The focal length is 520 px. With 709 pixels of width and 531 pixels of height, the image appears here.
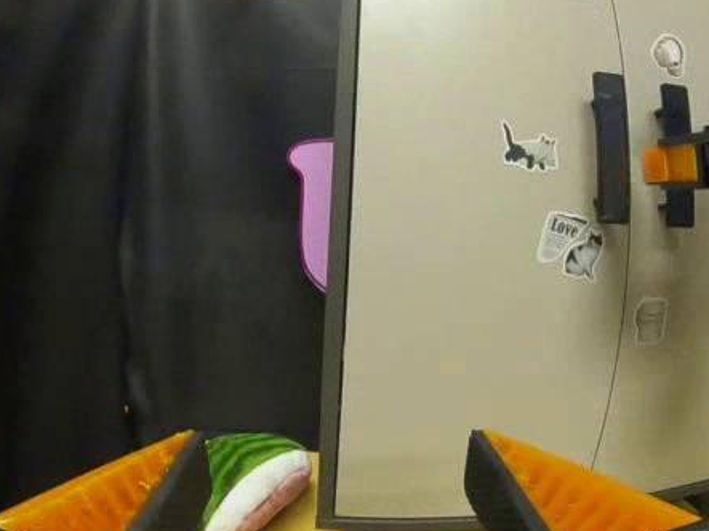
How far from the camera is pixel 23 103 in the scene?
0.529 metres

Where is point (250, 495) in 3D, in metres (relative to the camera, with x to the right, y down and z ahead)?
(-0.124, 0.327, 0.569)

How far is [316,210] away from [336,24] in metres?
0.375

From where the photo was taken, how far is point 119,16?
2.387ft

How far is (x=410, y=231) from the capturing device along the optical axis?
0.414 meters

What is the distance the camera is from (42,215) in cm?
61.4

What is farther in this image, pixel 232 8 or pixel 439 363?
pixel 232 8

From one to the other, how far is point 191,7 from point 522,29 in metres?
0.684

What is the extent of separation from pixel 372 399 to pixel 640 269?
0.884ft

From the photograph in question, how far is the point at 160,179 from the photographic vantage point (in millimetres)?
836

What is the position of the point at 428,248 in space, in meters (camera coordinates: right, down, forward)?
(0.060, -0.015, 0.415)

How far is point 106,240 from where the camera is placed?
31.47 inches

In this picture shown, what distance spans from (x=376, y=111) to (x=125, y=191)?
2.002 ft

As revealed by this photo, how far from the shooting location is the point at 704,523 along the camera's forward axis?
73 mm

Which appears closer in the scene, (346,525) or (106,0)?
(346,525)

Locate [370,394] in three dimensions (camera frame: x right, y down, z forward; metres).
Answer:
(0.014, 0.126, 0.426)

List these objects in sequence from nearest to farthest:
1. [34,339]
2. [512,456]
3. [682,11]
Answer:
[512,456] < [682,11] < [34,339]

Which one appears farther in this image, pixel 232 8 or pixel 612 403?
pixel 232 8

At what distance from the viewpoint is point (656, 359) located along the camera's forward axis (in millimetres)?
414

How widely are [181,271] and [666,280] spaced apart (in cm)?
73.6

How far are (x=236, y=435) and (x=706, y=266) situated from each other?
29.52 inches

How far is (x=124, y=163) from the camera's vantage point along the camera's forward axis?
83.3 cm

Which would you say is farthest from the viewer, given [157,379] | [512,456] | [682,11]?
[157,379]
